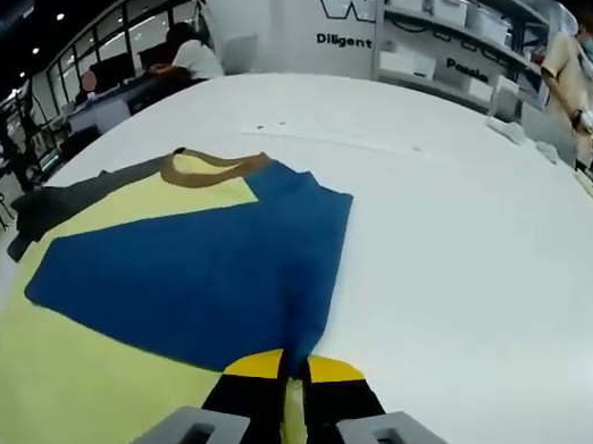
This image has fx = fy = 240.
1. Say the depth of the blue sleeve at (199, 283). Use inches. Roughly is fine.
6 inches
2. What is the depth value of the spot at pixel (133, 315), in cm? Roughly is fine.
12 centimetres
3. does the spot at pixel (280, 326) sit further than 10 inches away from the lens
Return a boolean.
False
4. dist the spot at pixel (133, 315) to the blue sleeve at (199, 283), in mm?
53 millimetres
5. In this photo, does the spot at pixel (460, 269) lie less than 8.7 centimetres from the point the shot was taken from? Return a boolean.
False
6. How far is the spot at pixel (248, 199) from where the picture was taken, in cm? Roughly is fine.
21 centimetres
